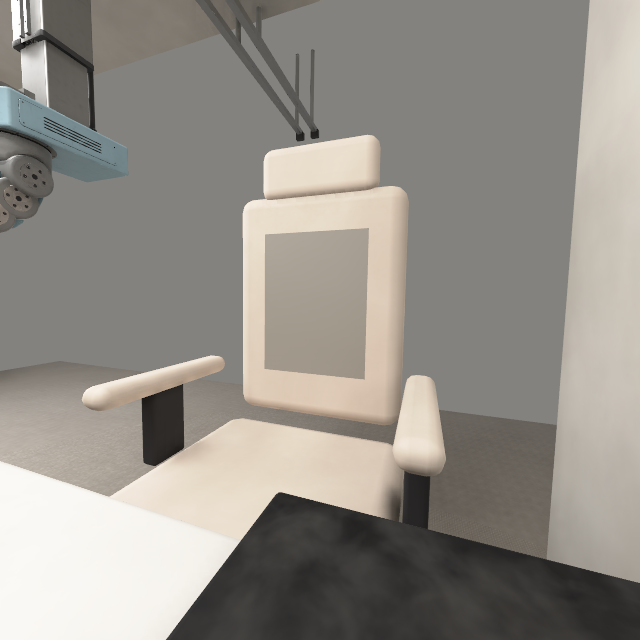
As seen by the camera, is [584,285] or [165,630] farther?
[584,285]

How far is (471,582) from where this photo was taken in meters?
0.184

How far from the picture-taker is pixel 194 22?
70.67 inches

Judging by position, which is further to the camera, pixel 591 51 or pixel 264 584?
pixel 591 51

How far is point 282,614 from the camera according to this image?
16.4 centimetres

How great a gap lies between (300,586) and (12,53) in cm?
346.4

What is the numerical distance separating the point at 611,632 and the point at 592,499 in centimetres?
57.9

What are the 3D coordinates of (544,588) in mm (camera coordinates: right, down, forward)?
(137, 164, 181)

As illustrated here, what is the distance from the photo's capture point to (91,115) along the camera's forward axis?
94.6 cm

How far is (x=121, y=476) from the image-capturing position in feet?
5.194

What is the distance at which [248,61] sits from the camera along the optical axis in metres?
1.833

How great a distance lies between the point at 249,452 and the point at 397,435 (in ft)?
1.486

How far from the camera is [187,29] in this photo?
1.843 m

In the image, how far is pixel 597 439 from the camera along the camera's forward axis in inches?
22.08

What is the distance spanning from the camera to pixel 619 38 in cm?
54.6

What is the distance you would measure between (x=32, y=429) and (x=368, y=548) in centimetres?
288.9

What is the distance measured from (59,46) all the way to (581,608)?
140.5 cm

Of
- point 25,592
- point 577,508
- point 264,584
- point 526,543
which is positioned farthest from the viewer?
point 526,543

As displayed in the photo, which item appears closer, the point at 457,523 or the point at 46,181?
the point at 46,181

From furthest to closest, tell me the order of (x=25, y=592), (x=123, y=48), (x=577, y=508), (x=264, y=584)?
(x=123, y=48) → (x=577, y=508) → (x=25, y=592) → (x=264, y=584)

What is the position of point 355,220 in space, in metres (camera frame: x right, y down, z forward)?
(0.098, -0.275, 0.819)

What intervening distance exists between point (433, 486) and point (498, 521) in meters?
0.308

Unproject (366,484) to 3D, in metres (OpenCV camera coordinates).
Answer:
(0.097, 0.344, 0.620)
